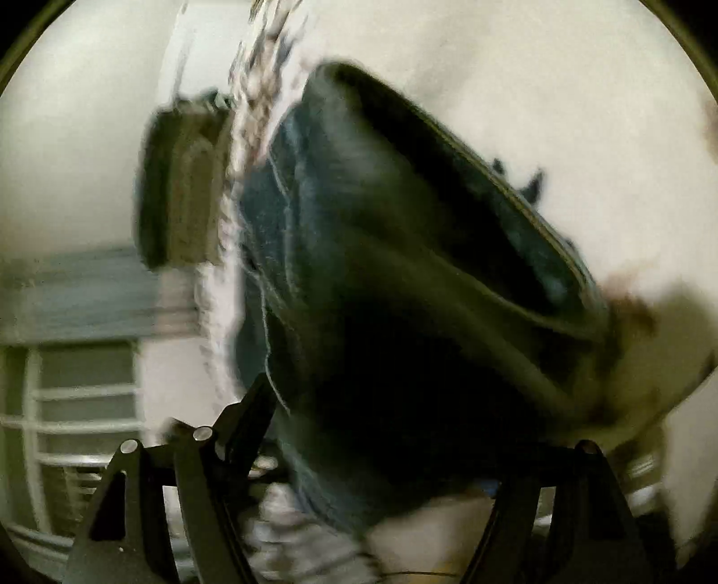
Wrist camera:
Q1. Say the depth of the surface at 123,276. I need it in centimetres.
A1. 188.9 cm

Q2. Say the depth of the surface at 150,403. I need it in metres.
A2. 1.602 m

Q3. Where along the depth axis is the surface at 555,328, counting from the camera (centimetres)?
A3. 8.1 cm

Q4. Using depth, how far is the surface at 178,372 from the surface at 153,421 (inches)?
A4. 18.2 in

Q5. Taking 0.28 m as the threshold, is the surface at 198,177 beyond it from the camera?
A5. yes

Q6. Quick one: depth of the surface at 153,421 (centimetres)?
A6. 153.5 cm

